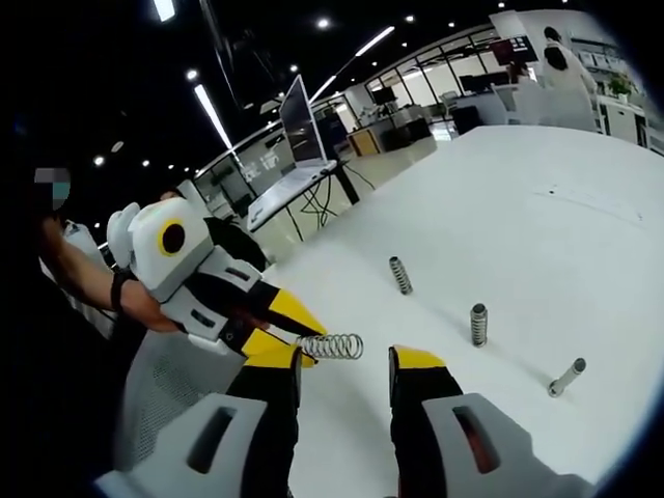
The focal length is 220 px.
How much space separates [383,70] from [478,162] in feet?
20.037

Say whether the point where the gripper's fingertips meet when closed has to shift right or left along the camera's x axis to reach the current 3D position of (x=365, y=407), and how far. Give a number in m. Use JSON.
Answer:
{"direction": "right", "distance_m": 0.020}

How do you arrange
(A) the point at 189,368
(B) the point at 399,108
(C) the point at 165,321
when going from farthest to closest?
1. (B) the point at 399,108
2. (A) the point at 189,368
3. (C) the point at 165,321

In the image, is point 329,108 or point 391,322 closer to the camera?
point 391,322

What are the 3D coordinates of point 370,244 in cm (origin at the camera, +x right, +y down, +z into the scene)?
(5.7, -1.9, 42.6)

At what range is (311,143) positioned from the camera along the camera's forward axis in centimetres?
50.6

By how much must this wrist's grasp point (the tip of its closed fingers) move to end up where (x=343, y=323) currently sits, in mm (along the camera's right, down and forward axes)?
(-1, 35, 171)

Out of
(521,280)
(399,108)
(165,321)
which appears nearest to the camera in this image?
(165,321)

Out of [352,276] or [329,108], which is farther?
[329,108]

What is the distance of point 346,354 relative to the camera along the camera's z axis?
0.408 ft

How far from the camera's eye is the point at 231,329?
0.135 metres

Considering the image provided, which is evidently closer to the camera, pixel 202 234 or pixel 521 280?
pixel 202 234

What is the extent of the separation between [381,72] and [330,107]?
70.31 inches

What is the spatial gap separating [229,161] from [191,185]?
1.211 meters

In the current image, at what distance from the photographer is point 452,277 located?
0.863ft

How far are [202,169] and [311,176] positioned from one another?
5.919 meters

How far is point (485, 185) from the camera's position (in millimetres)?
388

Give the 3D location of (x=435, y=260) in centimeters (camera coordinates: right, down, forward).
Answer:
(13.7, 1.0, 30.4)

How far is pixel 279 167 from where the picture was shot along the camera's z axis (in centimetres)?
535.8

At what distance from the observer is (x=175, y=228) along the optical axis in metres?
0.129

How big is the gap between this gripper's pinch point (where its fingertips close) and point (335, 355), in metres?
0.008

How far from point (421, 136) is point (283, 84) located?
464.3cm

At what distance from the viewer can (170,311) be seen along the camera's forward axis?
0.133 metres

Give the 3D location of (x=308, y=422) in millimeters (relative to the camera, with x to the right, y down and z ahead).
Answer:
(-37, 189, 191)

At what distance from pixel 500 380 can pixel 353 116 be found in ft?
20.799

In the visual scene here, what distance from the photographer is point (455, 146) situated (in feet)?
2.202

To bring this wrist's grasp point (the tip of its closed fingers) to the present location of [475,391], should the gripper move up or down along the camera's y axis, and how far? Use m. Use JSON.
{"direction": "down", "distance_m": 0.062}
